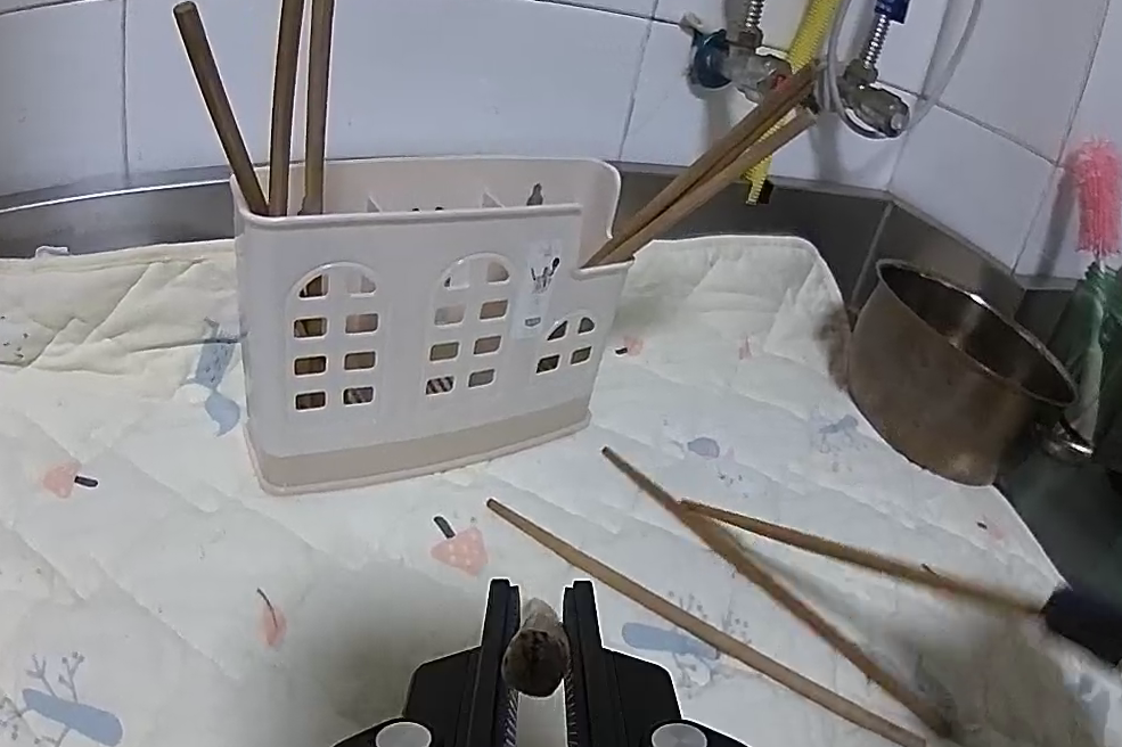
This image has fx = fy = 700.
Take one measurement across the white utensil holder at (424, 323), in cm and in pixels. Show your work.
True size ≈ 15.5 cm
Edges: (428, 158), (443, 468)
Apparent size = √((443 − 428)² + (468 − 158)²) = 310 px
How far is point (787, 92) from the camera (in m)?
0.271
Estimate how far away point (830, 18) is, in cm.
43.1
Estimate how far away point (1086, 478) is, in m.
0.500
